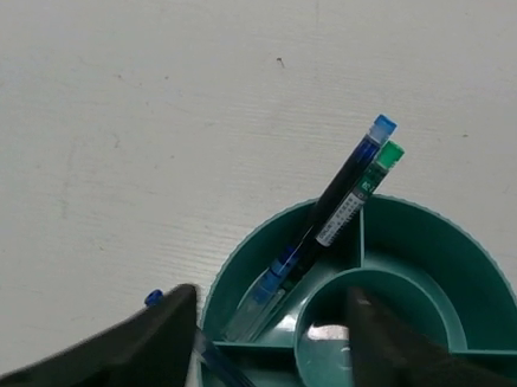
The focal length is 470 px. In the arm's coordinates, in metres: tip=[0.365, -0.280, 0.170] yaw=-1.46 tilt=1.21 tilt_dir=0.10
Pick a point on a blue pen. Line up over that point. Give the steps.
Blue pen: at (213, 358)
Where the gripper would land: (269, 338)
Gap right in the picture ≈ -0.025 m
Gap up in the picture ≈ -0.014 m
Picture right, in the arm's axes = (cos(yaw), sin(yaw)) = (cos(-1.46), sin(-1.46)) = (0.111, -0.994)
Picture up, in the arm's axes = (-sin(yaw), cos(yaw)) = (0.994, 0.111)
Move = gap right · picture right + gap up · picture up = -0.025 · (0.111, -0.994) + (-0.014) · (0.994, 0.111) = (-0.017, 0.023) m
Target = tip + move = (0.365, -0.280) + (-0.017, 0.023) = (0.348, -0.257) m
Length of the move = √((-0.017)² + 0.023²) = 0.029 m
Lined up before the move (within 0.02 m)? 0.029 ≥ 0.02, so no
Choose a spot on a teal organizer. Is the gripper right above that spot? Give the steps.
Teal organizer: at (402, 251)
Where the gripper would land: (269, 338)
Gap right in the picture ≈ 0.078 m
Gap up in the picture ≈ 0.054 m
Picture right, in the arm's axes = (cos(yaw), sin(yaw)) = (cos(-1.46), sin(-1.46)) = (0.111, -0.994)
Picture up, in the arm's axes = (-sin(yaw), cos(yaw)) = (0.994, 0.111)
Move = gap right · picture right + gap up · picture up = 0.078 · (0.111, -0.994) + 0.054 · (0.994, 0.111) = (0.062, -0.072) m
Target = tip + move = (0.365, -0.280) + (0.062, -0.072) = (0.427, -0.352) m
Length of the move = √(0.062² + (-0.072)²) = 0.095 m
Lined up (within 0.02 m)? 0.095 ≥ 0.02, so no
